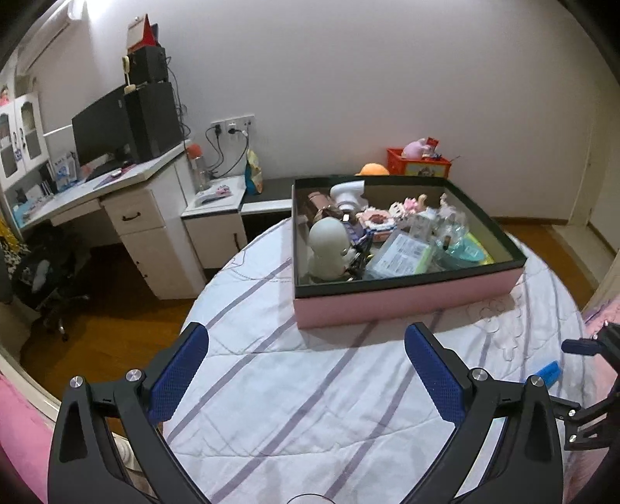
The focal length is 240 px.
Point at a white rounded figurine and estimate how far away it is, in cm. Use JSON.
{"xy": [328, 239], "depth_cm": 23.2}
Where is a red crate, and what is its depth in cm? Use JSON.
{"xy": [399, 165], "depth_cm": 110.0}
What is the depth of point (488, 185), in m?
1.338
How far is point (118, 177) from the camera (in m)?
0.753
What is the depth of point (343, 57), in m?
0.891
